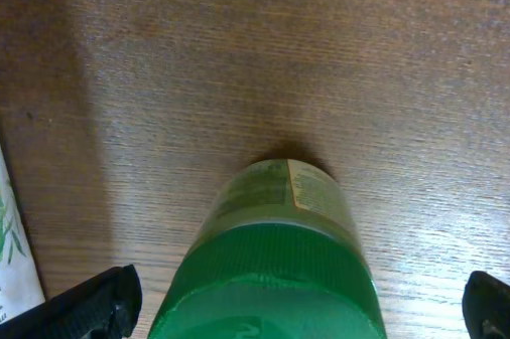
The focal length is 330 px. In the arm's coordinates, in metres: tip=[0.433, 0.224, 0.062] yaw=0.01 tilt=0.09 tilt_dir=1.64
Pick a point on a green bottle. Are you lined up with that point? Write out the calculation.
Green bottle: pixel (272, 289)
Spot straight below the gripper: (292, 288)
Offset right in the picture ≈ -0.004 m
Offset up in the picture ≈ 0.014 m
Picture right, in the arm's axes = (cos(yaw), sin(yaw)) = (cos(0.01), sin(0.01)) = (1.000, 0.010)
Picture up, in the arm's axes = (-sin(yaw), cos(yaw)) = (-0.010, 1.000)
Move = offset right × picture right + offset up × picture up = -0.004 × (1.000, 0.010) + 0.014 × (-0.010, 1.000) = (-0.004, 0.014) m
New position = tip + move = (0.433, 0.224) + (-0.004, 0.014) = (0.429, 0.238) m
Distance to move = √((-0.004)² + 0.014²) = 0.015 m
Lined up (within 0.02 m)? 0.015 < 0.02, so yes
